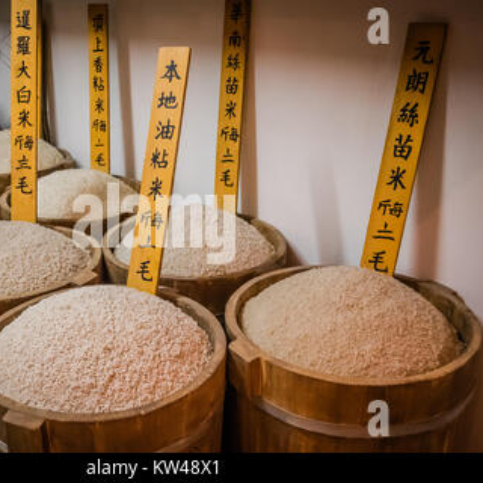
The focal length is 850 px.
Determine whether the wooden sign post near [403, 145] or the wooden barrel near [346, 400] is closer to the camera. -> wooden barrel
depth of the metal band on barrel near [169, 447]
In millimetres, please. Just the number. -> 1342
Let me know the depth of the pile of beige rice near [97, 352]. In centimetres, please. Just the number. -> 141.5
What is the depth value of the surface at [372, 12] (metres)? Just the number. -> 1.615
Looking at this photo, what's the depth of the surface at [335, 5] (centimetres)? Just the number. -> 167.8
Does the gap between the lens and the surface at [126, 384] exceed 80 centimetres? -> Yes.
